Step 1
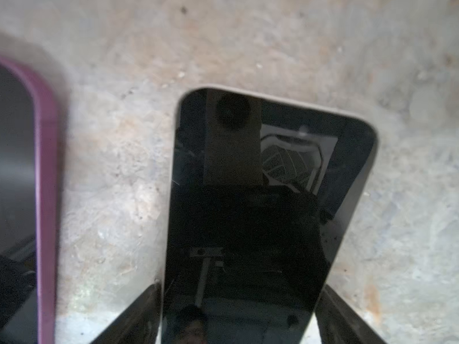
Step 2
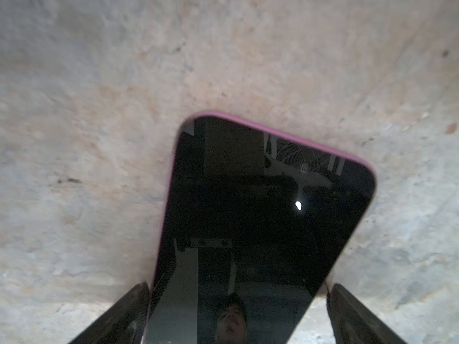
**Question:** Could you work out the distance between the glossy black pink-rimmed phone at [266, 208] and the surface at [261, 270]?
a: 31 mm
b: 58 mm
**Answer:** a

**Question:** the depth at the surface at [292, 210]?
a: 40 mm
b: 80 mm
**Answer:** b

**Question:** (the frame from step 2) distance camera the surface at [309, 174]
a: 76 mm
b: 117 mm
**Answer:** a

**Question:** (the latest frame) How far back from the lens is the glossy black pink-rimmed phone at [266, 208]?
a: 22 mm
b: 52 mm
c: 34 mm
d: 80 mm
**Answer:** d

